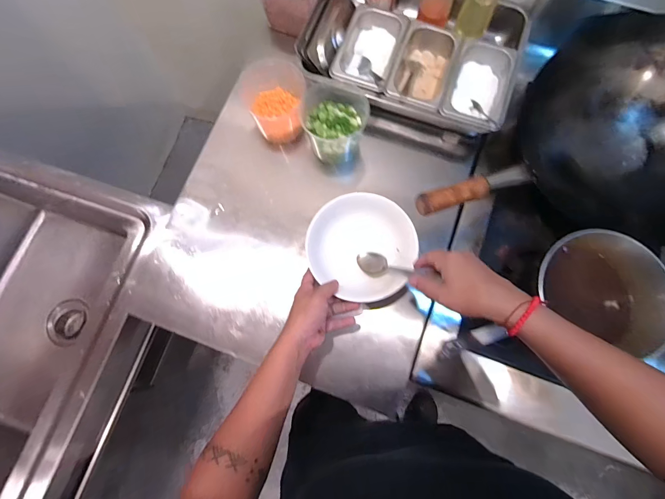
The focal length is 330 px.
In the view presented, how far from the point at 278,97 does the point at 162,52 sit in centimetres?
98.2

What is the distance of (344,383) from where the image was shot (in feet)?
1.761

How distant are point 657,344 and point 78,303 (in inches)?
46.05

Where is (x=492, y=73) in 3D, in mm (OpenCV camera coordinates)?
(309, -339, 629)

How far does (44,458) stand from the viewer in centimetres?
54.9

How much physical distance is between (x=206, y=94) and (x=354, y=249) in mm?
1326

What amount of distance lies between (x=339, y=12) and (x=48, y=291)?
0.987 metres

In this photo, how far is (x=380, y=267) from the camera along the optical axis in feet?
1.759

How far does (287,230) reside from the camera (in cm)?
60.3

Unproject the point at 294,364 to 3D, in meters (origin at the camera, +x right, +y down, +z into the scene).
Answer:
(-0.049, 0.149, 0.422)

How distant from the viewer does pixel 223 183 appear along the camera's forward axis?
615 millimetres

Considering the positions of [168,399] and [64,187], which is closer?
[64,187]

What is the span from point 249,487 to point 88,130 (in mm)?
1285

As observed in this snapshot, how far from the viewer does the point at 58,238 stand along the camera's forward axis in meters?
0.872

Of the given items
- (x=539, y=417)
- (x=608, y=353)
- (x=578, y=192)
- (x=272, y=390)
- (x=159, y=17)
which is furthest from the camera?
(x=159, y=17)

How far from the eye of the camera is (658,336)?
45.7 cm

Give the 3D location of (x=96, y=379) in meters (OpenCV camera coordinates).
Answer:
(-0.415, 0.229, 0.575)

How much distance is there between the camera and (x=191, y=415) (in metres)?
1.291

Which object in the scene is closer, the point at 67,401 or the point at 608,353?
the point at 608,353

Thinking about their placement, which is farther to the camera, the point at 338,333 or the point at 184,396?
the point at 184,396

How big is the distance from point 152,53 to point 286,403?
1.401 m

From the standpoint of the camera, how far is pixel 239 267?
0.586 m

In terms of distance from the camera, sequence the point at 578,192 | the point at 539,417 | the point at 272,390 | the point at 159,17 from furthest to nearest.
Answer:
1. the point at 159,17
2. the point at 578,192
3. the point at 539,417
4. the point at 272,390
